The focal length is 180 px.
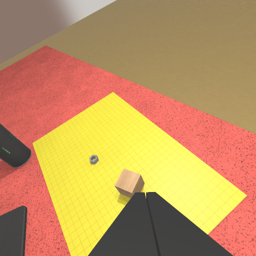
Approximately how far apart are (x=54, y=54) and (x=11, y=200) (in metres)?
0.702

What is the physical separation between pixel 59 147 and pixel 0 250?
8.10 inches

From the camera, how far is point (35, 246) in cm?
29.1

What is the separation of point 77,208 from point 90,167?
80 millimetres

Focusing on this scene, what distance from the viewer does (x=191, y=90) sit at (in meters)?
1.678

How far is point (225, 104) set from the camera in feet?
4.798

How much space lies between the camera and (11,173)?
412 millimetres

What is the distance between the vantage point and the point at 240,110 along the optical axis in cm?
138.7

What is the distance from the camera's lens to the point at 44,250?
28.3cm

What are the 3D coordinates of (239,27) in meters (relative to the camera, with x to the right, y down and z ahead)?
(1.347, -1.211, 2.188)

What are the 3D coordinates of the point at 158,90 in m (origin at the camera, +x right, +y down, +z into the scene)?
(0.302, -0.370, 1.802)

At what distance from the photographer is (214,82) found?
1670 millimetres

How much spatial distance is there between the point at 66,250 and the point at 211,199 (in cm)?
23.2

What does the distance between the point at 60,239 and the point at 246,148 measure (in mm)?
341

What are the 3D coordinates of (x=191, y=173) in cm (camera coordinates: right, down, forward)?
(10.6, 7.6, 30.1)

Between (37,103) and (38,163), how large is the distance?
0.855 ft

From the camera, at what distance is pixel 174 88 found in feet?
5.782

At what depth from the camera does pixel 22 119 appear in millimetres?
550
